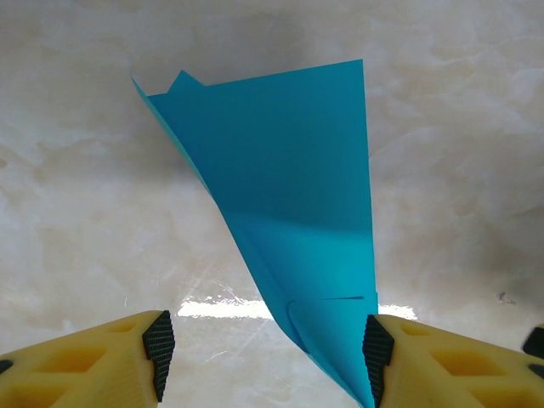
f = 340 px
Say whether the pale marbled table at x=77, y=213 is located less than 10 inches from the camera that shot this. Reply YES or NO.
YES
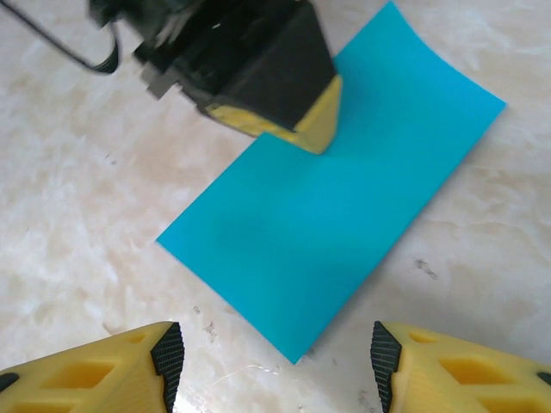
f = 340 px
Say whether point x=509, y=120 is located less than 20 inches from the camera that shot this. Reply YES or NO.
YES
